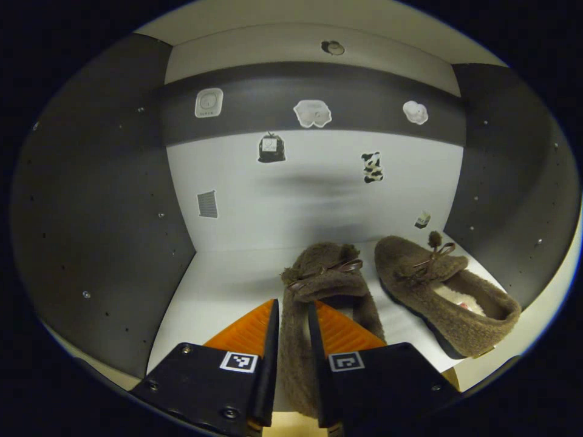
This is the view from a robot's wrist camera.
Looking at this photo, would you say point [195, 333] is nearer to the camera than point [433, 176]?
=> yes
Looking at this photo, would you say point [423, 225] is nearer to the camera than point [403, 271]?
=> no
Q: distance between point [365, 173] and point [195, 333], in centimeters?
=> roughly 32.6 centimetres
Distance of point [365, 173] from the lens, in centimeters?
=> roughly 26.2 centimetres
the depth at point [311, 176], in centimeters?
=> roughly 26.1 centimetres
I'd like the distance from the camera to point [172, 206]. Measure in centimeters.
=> roughly 24.7 centimetres
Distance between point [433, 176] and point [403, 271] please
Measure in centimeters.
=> roughly 21.6 centimetres
